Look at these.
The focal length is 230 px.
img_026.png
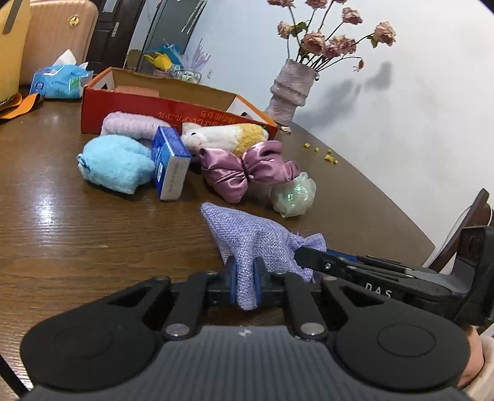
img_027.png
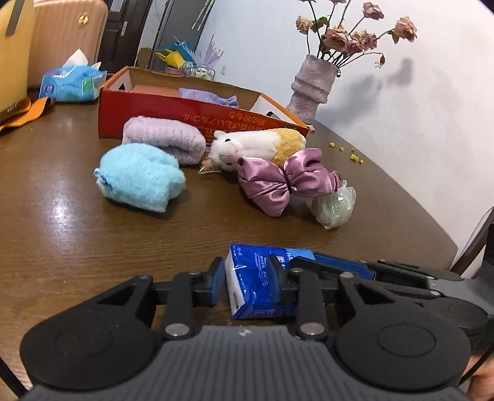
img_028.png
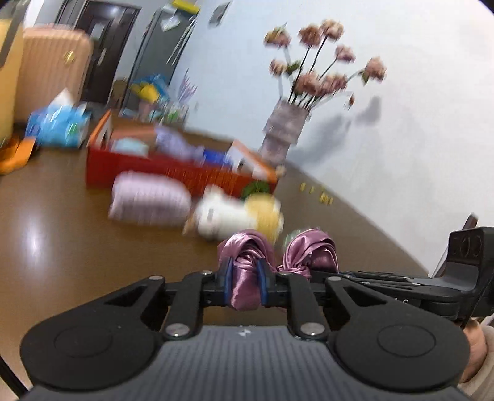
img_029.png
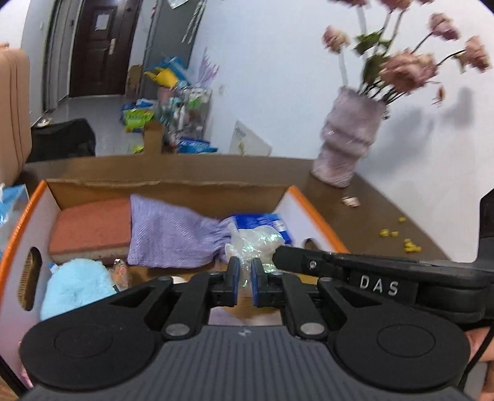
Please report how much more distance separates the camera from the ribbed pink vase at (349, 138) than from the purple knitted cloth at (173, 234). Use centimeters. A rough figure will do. Approximately 25 centimetres
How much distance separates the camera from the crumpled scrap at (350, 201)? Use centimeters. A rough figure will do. Approximately 49 centimetres
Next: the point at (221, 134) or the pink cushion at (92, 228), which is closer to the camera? The pink cushion at (92, 228)
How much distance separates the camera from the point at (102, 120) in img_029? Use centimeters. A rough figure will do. Approximately 244 centimetres
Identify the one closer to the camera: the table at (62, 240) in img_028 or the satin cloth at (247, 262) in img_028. The satin cloth
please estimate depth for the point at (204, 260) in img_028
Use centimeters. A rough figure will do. Approximately 27 centimetres
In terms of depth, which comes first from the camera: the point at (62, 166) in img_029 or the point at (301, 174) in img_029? The point at (62, 166) in img_029
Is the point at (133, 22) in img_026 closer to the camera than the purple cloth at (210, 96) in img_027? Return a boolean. False
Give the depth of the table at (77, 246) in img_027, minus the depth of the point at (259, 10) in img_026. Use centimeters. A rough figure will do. -109 centimetres
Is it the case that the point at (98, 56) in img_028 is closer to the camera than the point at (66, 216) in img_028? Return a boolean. False
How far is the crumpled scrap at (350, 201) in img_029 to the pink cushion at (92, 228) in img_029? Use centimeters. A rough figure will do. Approximately 49 centimetres
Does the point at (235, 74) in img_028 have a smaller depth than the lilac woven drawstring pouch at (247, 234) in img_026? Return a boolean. False
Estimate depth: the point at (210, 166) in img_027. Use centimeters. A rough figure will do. Approximately 28 centimetres
